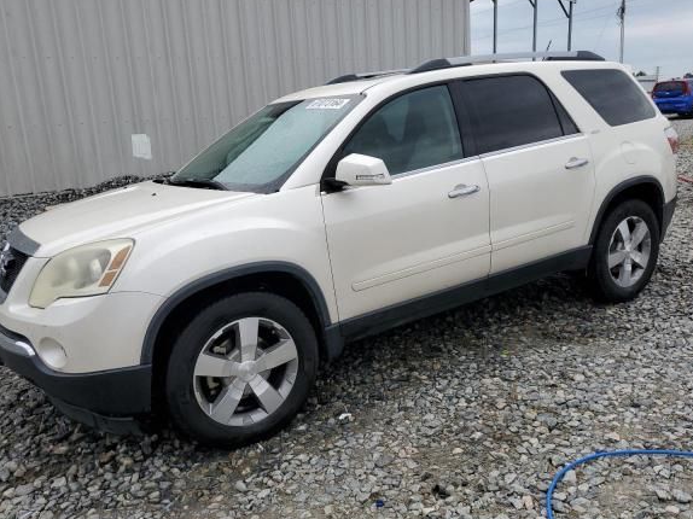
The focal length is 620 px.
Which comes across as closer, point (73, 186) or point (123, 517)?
point (123, 517)

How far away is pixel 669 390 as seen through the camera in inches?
134

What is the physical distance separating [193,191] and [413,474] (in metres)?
1.84

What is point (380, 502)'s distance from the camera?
2626 mm

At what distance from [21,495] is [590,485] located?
2.51 meters

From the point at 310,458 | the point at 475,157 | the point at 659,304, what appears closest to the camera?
the point at 310,458

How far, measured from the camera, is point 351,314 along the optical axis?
3289 mm

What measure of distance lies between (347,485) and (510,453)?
78 centimetres

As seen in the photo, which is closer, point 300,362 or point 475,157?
point 300,362

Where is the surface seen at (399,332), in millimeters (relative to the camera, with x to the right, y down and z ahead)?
(369, 514, 4380)

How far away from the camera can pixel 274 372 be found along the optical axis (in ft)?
10.2

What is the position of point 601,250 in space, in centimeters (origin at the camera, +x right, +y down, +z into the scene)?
(180, -6, 439)

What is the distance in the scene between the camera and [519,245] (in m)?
3.90

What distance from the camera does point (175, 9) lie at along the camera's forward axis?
8.69m

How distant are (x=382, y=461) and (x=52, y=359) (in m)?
1.54

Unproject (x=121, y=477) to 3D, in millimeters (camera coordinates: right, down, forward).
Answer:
(-1055, 1021, 2914)

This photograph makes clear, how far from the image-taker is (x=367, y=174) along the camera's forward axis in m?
3.01

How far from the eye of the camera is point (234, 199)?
3.05 meters

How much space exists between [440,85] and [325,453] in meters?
2.22

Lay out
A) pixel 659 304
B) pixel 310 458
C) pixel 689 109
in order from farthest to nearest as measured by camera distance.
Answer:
1. pixel 689 109
2. pixel 659 304
3. pixel 310 458

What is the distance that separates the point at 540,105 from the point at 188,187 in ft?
7.67

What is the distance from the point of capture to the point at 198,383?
2849 mm

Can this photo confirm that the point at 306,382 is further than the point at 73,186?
No
